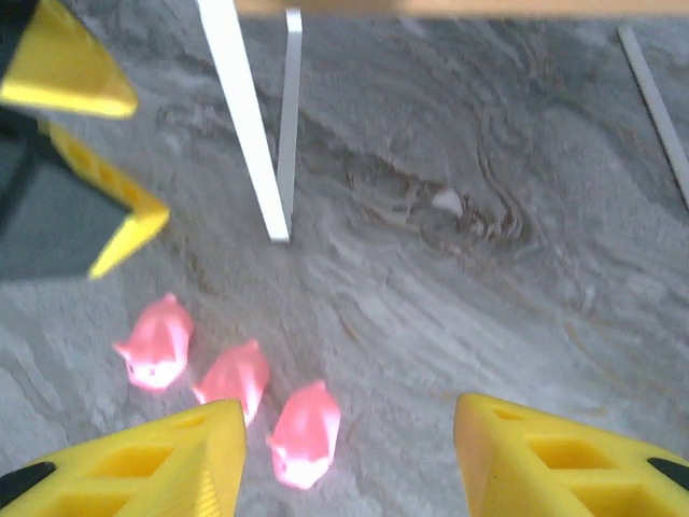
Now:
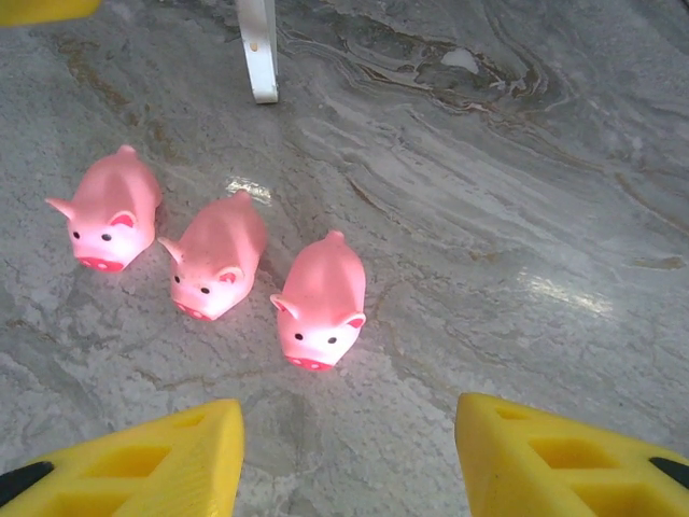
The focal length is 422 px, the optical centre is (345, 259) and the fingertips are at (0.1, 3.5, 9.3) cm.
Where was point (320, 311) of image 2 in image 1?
[301, 451]
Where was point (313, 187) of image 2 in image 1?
[312, 322]
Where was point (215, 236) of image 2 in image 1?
[230, 382]
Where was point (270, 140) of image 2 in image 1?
[282, 275]
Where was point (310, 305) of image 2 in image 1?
[294, 446]
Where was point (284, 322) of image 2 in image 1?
[275, 454]
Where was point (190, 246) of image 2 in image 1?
[211, 387]
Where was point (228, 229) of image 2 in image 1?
[240, 377]
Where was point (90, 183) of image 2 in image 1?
[143, 326]
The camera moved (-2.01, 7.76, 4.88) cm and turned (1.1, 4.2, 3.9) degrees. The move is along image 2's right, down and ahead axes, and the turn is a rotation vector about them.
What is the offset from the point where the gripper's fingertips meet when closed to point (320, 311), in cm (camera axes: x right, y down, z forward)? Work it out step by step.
Match in image 1: (301, 451)
Lens distortion: small
Without the rotation = (301, 451) rotated by (-1.1, -4.2, -3.9) degrees = (283, 466)
Disparity in y = 466 − 311 = 155 px
Pixels from centre = 466 − 259 = 207 px
Depth = (focal length × move down − pixels from centre × move ahead) ÷ disparity = (422 × 7.76 − 207 × 4.88) ÷ 155 = (3274.72 − 1010.16) ÷ 155 = 2264.56 ÷ 155 = 14.6 cm
Right of the camera = (x − centre x) × depth ÷ focal length = (320 − 345) × 14.6 ÷ 422 = -0.9 cm
Down from the camera = (y − centre y) × depth ÷ focal length = (311 − 259) × 14.6 ÷ 422 = 1.8 cm
Offset = (right, down, depth) − fingertips = (-0.9, 1.8, 14.6) − (0.1, 3.5, 9.3) = (-1.0, -1.7, 5.3) cm
If I closed now, would that point be between the fingertips? no
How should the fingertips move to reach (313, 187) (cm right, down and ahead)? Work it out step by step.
Match in image 1: (312, 322)
Lens distortion: small
Without the rotation = (312, 322) rotated by (-1.1, -4.2, -3.9) degrees = (285, 334)
Disparity in y = 334 − 187 = 147 px
Pixels from centre = 334 − 259 = 75 px
Depth = (focal length × move down − pixels from centre × move ahead) ÷ disparity = (422 × 7.76 − 75 × 4.88) ÷ 147 = (3274.72 − 366) ÷ 147 = 2908.72 ÷ 147 = 19.8 cm
Right of the camera = (x − centre x) × depth ÷ focal length = (313 − 345) × 19.8 ÷ 422 = -1.5 cm
Down from the camera = (y − centre y) × depth ÷ focal length = (187 − 259) × 19.8 ÷ 422 = -3.4 cm
Offset = (right, down, depth) − fingertips = (-1.5, -3.4, 19.8) − (0.1, 3.5, 9.3) = (-1.6, -6.9, 10.5) cm
If I closed now, would that point be between the fingertips? no
